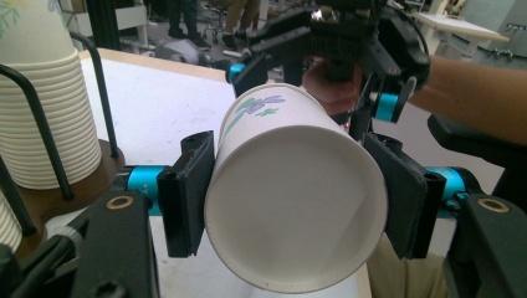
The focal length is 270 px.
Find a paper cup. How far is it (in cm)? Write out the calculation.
Position in the image: (297, 204)
Edges: (221, 258), (347, 135)
Size in pixels = sqrt((347 - 221)^2 + (258 - 135)^2) = 176 px
True size ≈ 5.4 cm
Distance from the camera = focal length * true size / size in pixels = 270 * 5.4 / 176 = 8.3 cm
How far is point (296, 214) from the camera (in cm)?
8.2
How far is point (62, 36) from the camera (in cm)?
20.2
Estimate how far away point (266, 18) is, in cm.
251.9
